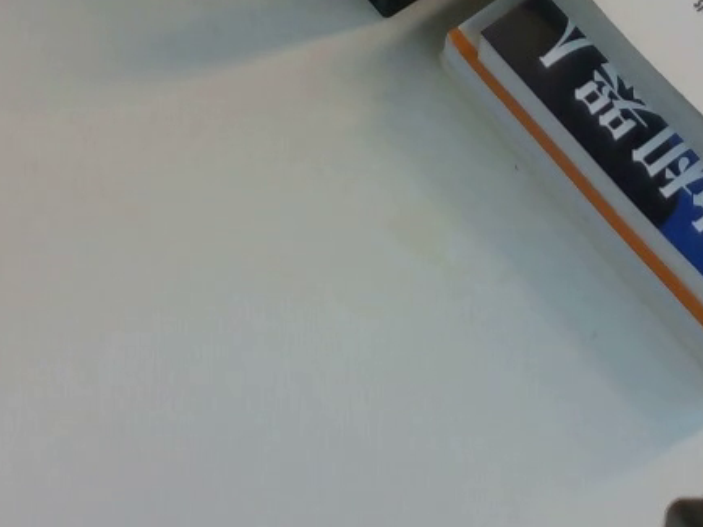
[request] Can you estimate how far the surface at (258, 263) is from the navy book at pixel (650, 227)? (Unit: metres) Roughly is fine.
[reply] 0.16 m
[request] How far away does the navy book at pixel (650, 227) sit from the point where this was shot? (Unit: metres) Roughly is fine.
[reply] 0.38 m
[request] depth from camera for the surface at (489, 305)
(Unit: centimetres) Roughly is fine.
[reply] 41 cm
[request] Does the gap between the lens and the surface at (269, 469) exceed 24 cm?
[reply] Yes
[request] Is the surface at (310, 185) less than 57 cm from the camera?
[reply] Yes
